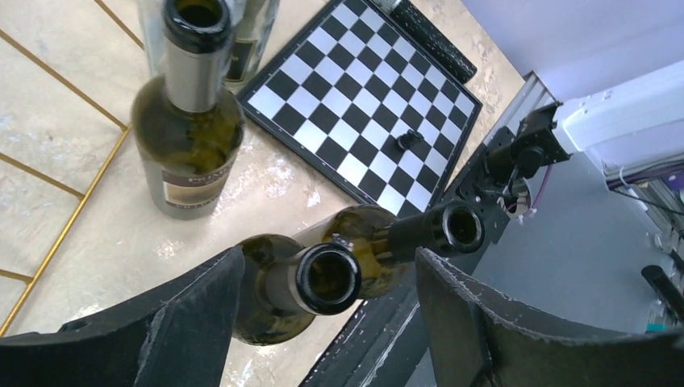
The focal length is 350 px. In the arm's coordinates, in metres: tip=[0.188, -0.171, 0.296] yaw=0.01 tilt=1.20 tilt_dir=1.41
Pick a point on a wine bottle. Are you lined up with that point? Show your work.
Wine bottle: at (383, 238)
Where the gripper would land if lowered vertically: (328, 253)
Offset right in the image ~ 0.059 m
Offset up in the image ~ 0.021 m
Image right, in the arm's axes = (cos(yaw), sin(yaw)) = (cos(0.01), sin(0.01)) = (1.000, 0.010)
Image up, in the arm's axes = (-sin(yaw), cos(yaw)) = (-0.010, 1.000)
Move = offset right * image right + offset up * image up = 0.059 * (1.000, 0.010) + 0.021 * (-0.010, 1.000) = (0.059, 0.022) m
Target = tip + move = (0.188, -0.171) + (0.059, 0.022) = (0.247, -0.149) m
Distance to move = sqrt(0.059**2 + 0.022**2) = 0.063 m
Lined up (within 0.02 m)? 0.063 >= 0.02, so no
